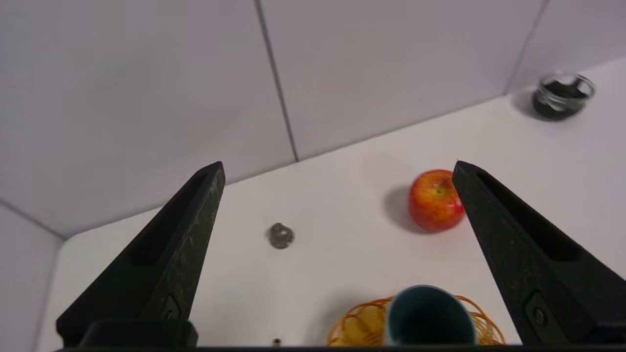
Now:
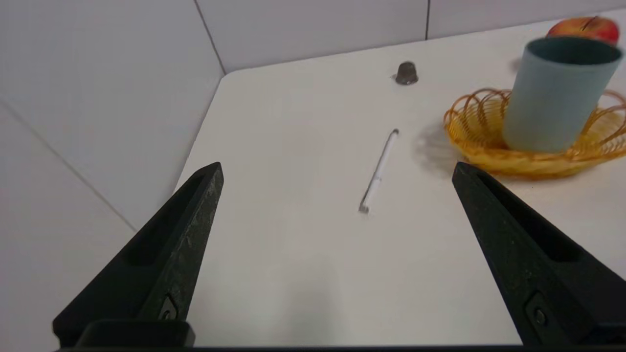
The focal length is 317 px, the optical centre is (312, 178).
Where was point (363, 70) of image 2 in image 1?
[234, 226]
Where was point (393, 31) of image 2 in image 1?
[260, 165]
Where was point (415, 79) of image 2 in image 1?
[291, 239]
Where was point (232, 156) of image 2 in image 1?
out of view
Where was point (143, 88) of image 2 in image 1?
out of view
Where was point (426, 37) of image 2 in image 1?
[296, 159]
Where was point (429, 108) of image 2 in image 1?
[309, 289]
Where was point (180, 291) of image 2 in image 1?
on the gripper
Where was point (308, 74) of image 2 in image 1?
hidden
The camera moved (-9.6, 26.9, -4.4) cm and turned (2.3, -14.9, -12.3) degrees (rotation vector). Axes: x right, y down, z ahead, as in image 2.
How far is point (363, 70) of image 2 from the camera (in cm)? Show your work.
Match in image 1: (234, 226)
Lens distortion: small
Without the rotation = (234, 226) rotated by (-2.3, 14.9, 12.3) degrees = (308, 229)
Disparity in y = 229 - 70 = 159 px
Pixels from centre = 229 - 178 = 51 px
Depth = (focal length · move down - pixels from centre · move ahead) / disparity = (317 · 26.9 - 51 · (-4.4)) / 159 = (8527.3 - (-224.4)) / 159 = 8751.7 / 159 = 55.0 cm
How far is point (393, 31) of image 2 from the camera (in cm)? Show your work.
Match in image 1: (260, 165)
Lens distortion: small
Without the rotation = (260, 165) rotated by (-2.3, 14.9, 12.3) degrees = (345, 176)
Disparity in y = 176 - 31 = 145 px
Pixels from centre = 176 - 178 = -2 px
Depth = (focal length · move down - pixels from centre · move ahead) / disparity = (317 · 26.9 - (-2) · (-4.4)) / 145 = (8527.3 - 8.8) / 145 = 8518.5 / 145 = 58.7 cm
